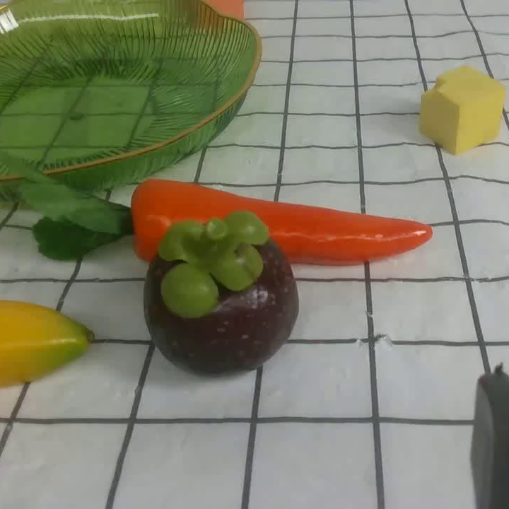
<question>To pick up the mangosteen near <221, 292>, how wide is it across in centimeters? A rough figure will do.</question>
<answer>6 centimeters.</answer>
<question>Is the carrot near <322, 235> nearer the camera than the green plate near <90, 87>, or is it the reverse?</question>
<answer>The carrot.</answer>
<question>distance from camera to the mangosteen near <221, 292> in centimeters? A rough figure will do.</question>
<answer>25 centimeters.</answer>
